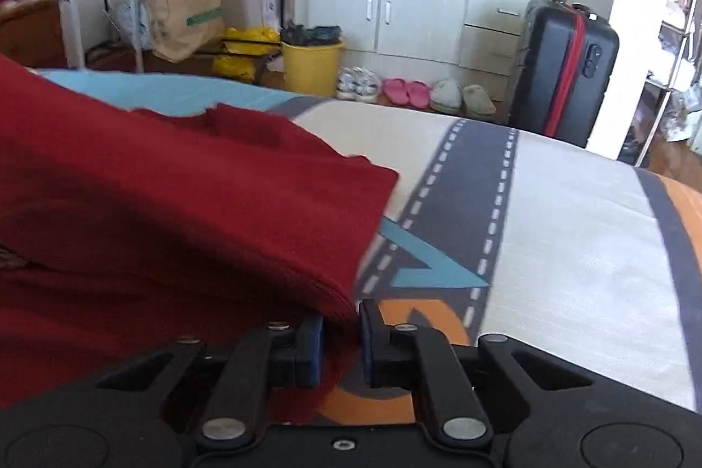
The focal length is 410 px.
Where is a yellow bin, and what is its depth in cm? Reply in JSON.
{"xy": [310, 67], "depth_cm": 136.0}
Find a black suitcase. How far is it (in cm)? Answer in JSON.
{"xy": [568, 47], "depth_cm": 73.9}
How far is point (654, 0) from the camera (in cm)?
70.9
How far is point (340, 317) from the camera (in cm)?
12.5
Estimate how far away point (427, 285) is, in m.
0.198
